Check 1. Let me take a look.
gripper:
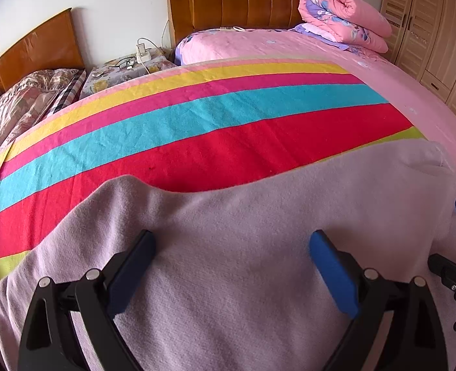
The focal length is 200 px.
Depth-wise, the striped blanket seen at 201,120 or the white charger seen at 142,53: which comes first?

striped blanket

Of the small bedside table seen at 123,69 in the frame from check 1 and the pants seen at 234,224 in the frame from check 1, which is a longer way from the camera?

small bedside table

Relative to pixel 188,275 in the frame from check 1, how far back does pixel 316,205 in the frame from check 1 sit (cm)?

2.4

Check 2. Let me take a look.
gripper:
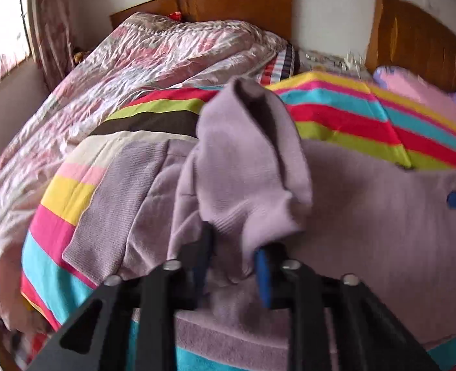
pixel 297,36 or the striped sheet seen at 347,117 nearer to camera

striped sheet seen at 347,117

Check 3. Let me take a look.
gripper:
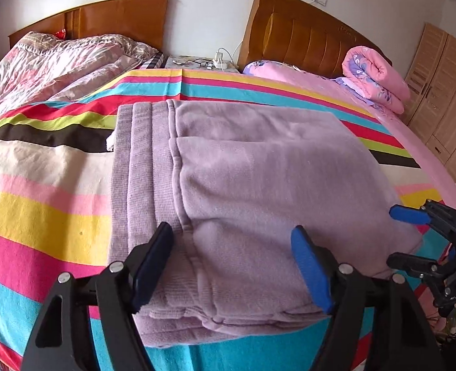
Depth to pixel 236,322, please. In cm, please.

9.0

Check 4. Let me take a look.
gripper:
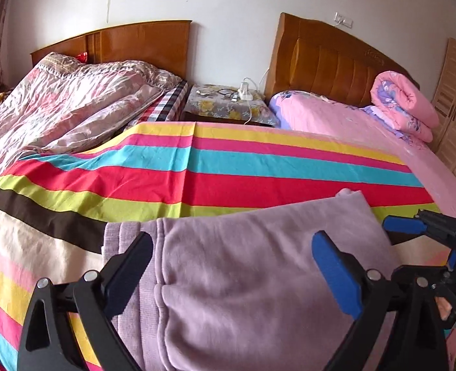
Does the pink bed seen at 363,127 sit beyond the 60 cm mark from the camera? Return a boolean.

true

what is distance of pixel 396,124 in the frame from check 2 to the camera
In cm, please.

23.8

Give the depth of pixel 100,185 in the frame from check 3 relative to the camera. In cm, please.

15.5

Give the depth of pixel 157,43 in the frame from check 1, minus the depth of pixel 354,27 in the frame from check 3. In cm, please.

-18.4

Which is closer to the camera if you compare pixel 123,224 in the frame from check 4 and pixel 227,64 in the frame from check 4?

pixel 123,224 in the frame from check 4

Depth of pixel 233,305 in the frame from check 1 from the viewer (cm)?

8.9

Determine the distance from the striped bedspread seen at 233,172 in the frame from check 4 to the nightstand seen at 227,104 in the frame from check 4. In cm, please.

90.3

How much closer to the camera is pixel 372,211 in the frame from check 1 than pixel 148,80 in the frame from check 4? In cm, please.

94.1

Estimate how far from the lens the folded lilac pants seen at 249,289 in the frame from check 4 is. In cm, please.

14.1

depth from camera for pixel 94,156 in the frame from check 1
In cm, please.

16.6

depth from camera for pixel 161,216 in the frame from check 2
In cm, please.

13.8

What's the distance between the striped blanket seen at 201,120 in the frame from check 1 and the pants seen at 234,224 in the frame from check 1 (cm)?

12.2

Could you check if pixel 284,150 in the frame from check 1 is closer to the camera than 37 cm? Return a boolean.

true

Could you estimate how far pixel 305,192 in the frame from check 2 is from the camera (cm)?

9.8

